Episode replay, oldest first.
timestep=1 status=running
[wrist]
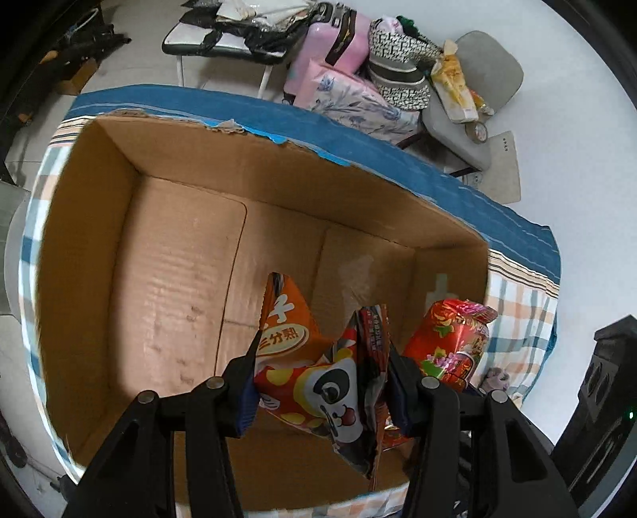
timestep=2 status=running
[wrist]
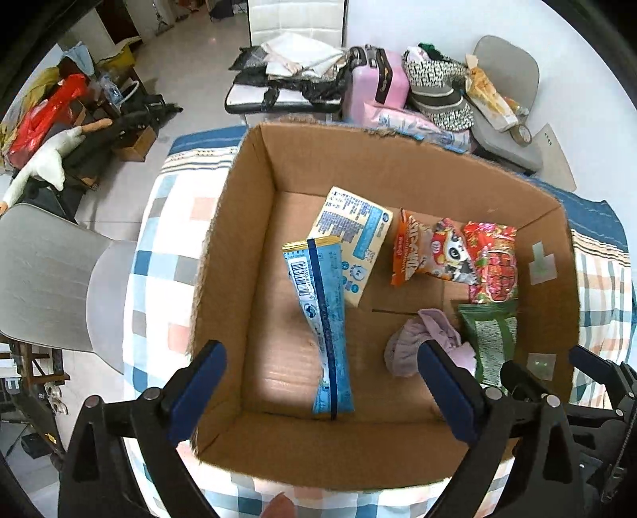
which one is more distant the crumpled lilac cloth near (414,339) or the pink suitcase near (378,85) When the crumpled lilac cloth near (414,339) and the pink suitcase near (378,85) are compared by camera distance, the farther is the pink suitcase.
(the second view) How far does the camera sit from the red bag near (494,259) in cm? The estimated depth of the red bag near (494,259) from the camera is 22.2 cm.
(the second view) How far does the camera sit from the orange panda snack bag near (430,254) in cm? The depth of the orange panda snack bag near (430,254) is 20.3 cm.
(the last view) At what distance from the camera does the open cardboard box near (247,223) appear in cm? The distance from the camera to the open cardboard box near (247,223) is 19.2 cm.
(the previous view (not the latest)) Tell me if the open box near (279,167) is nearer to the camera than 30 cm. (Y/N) Y
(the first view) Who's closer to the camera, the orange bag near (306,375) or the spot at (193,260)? Of the orange bag near (306,375) and the spot at (193,260), nearest the camera position is the orange bag near (306,375).
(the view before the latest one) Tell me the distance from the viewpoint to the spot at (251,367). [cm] Looking through the camera, the spot at (251,367) is about 8.6 cm away.
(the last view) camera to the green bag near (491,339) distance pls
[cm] The green bag near (491,339) sits 18.1 cm from the camera.
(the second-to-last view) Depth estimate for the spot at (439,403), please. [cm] Along the camera's viewing axis, the spot at (439,403) is 6.2 cm out.
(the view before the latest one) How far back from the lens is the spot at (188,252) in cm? The distance between the lens and the spot at (188,252) is 19.3 cm.
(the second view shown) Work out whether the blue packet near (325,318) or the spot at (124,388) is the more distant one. Of the blue packet near (325,318) and the spot at (124,388), the camera is farther from the spot at (124,388).
